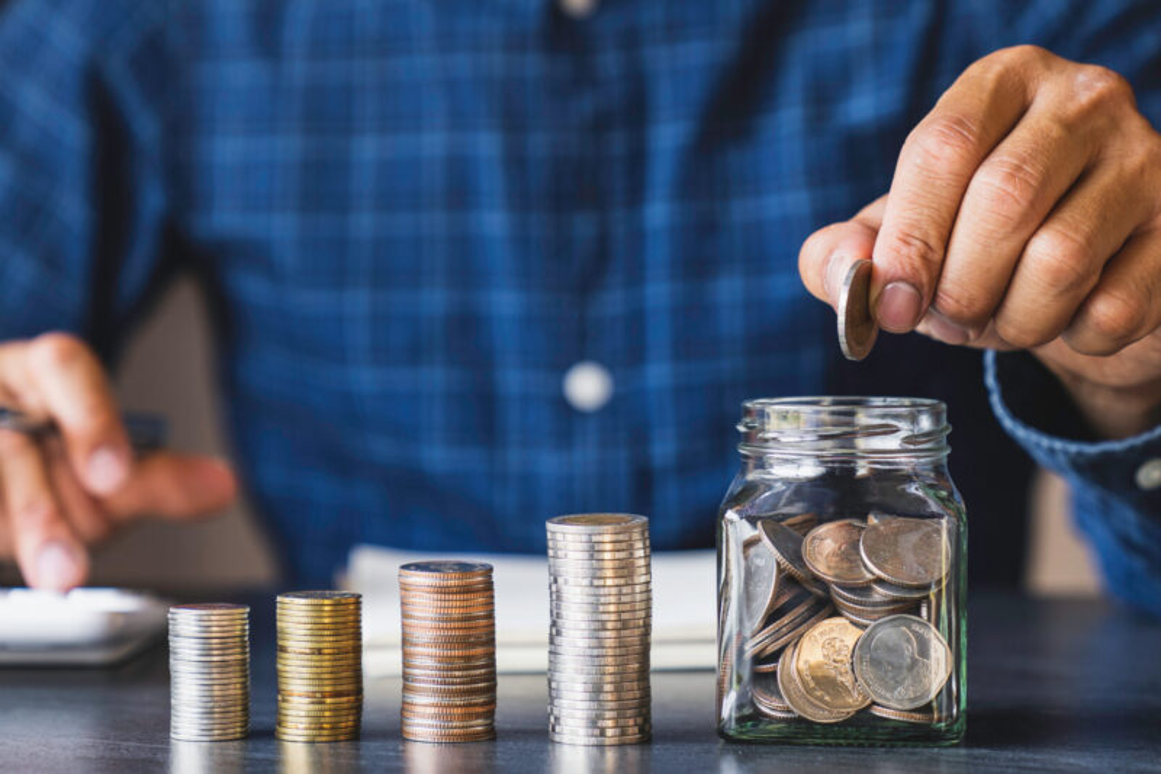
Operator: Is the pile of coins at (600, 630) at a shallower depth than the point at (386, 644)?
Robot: yep
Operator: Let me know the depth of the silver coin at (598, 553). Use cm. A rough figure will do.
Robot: 48
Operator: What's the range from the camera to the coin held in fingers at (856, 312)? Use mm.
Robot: 478
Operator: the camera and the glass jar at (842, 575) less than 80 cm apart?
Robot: yep
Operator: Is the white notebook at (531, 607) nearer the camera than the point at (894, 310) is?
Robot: nope
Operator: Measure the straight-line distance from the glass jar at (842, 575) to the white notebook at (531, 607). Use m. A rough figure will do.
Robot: 0.16
